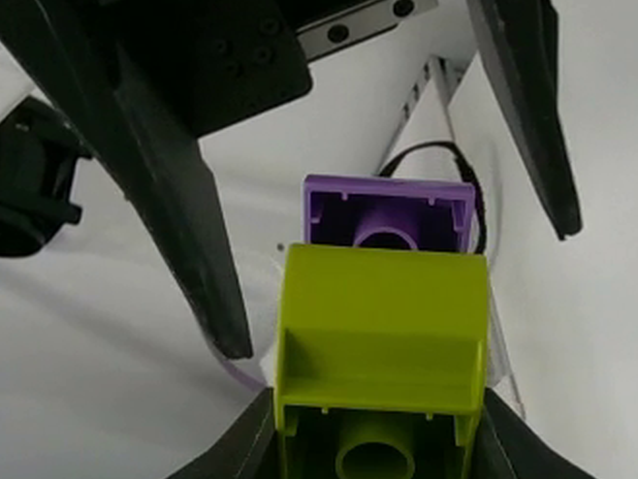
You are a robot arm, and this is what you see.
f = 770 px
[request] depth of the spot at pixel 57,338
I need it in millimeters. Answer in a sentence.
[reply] In this image, the depth of the spot at pixel 57,338 is roughly 1282 mm.
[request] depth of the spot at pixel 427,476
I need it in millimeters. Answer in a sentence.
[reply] In this image, the depth of the spot at pixel 427,476 is roughly 130 mm.
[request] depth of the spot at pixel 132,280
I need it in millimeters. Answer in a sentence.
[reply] In this image, the depth of the spot at pixel 132,280 is roughly 1195 mm.
